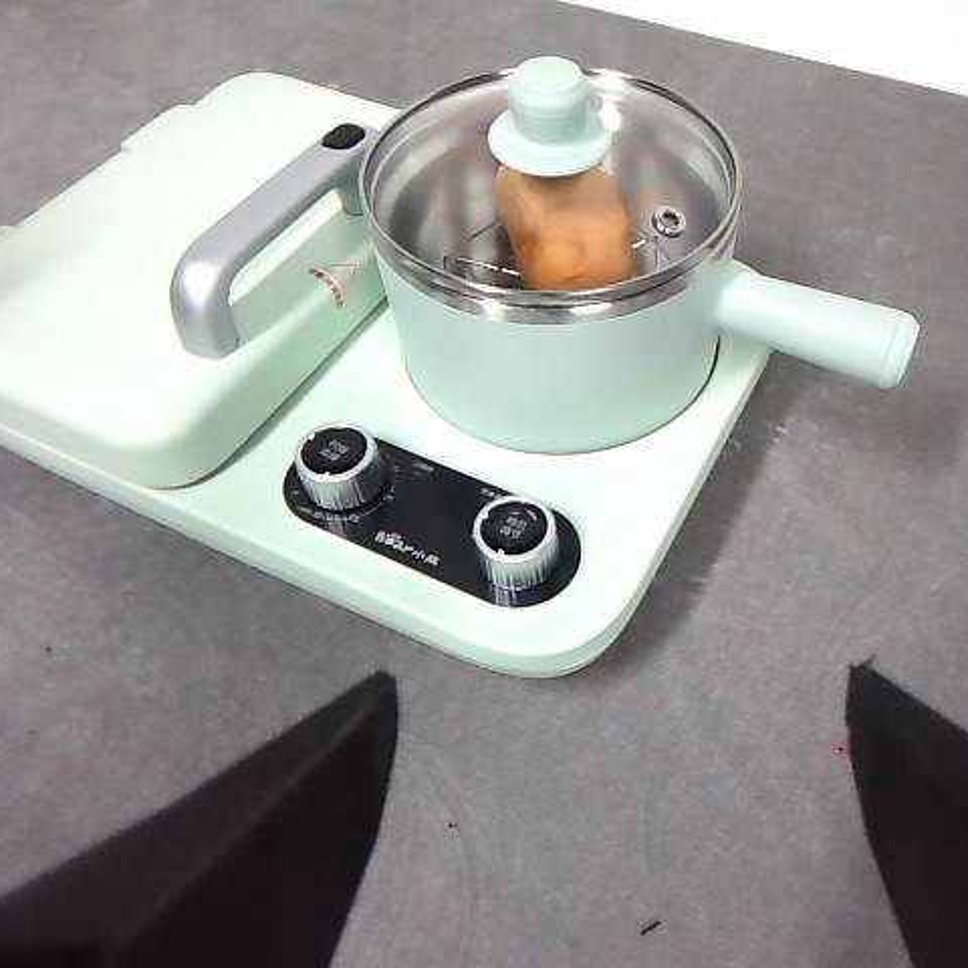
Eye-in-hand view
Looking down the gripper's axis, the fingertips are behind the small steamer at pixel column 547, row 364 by 24.6 centimeters.
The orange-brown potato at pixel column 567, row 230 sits 37.1 centimeters from the camera.
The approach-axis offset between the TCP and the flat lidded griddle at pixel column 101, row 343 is 28.2 centimeters.
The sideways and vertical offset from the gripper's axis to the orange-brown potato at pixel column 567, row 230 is 2.2 centimeters to the left and 3.3 centimeters up.
